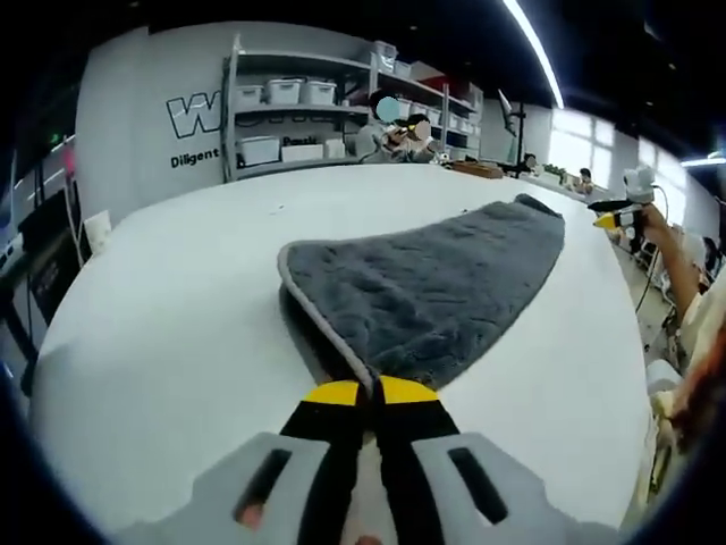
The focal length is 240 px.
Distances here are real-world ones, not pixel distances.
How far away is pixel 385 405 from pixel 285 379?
0.229 feet

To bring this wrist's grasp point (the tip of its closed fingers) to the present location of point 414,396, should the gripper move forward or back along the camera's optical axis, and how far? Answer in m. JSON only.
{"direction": "back", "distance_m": 0.035}

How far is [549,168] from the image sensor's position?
2.706 metres

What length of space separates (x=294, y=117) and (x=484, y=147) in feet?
15.143

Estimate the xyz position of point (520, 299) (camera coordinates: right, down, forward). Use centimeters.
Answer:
(13.3, 2.3, 17.9)

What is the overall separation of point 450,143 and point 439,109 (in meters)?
0.795

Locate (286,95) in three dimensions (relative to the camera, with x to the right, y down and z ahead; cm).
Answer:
(-70.7, -153.4, 157.4)

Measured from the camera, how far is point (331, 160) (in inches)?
90.90

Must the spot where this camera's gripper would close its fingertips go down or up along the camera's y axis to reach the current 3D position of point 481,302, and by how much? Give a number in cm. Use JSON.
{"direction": "up", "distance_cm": 2.8}

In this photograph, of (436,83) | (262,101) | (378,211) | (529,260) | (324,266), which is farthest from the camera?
(436,83)

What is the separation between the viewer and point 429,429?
0.222ft

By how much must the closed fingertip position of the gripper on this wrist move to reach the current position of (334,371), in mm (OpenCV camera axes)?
(-17, 6, 3)

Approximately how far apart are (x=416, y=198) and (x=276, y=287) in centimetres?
42.0

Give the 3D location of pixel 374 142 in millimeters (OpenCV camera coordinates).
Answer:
(49, -909, 1499)

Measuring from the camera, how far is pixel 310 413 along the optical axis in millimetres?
77

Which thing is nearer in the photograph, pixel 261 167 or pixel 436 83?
pixel 261 167

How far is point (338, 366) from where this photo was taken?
0.428 ft

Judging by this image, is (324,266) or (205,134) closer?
(324,266)

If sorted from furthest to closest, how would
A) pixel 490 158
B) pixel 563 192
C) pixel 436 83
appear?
pixel 490 158 → pixel 436 83 → pixel 563 192

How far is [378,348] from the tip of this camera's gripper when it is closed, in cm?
1.3

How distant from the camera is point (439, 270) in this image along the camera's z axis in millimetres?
205

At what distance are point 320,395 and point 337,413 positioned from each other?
16 millimetres

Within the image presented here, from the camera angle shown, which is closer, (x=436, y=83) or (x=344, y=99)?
(x=344, y=99)

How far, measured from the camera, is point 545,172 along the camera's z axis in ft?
8.827

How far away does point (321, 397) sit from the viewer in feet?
0.292

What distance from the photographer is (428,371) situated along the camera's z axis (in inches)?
4.63

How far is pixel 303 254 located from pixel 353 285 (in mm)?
54
